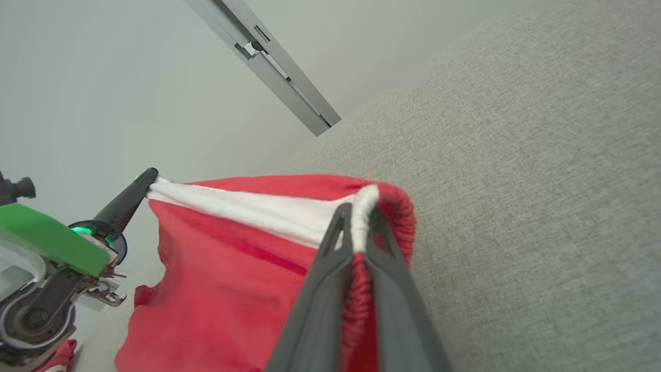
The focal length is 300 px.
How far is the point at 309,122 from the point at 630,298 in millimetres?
653

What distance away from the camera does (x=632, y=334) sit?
8.5cm

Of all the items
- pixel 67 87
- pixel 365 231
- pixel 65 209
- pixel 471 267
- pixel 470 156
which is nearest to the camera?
pixel 365 231

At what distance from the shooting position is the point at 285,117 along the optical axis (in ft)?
2.271

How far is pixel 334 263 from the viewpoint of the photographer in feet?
0.254

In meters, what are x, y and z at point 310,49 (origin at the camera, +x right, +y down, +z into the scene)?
(-0.038, -0.269, 0.595)

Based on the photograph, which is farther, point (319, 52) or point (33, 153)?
point (33, 153)

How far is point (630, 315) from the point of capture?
0.088 m

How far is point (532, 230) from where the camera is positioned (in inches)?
4.89

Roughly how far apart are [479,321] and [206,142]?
0.735 meters

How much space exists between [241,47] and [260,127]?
0.177 m

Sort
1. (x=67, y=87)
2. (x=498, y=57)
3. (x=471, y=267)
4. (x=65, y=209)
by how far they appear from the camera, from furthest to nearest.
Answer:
(x=65, y=209)
(x=67, y=87)
(x=498, y=57)
(x=471, y=267)

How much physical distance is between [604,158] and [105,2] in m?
0.768

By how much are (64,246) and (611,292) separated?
31.8 centimetres

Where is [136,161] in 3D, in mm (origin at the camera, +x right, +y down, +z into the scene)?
(-487, -61, 778)

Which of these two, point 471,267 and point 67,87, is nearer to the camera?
point 471,267

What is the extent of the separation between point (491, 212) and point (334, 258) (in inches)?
3.96

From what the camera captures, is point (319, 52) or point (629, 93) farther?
point (319, 52)

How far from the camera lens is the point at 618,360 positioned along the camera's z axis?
0.084m

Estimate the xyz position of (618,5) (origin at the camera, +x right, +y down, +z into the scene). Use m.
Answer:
(0.187, -0.118, 0.176)

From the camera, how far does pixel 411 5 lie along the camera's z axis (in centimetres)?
53.1

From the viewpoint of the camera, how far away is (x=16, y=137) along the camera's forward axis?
2.429 feet

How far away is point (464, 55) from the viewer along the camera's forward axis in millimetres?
267
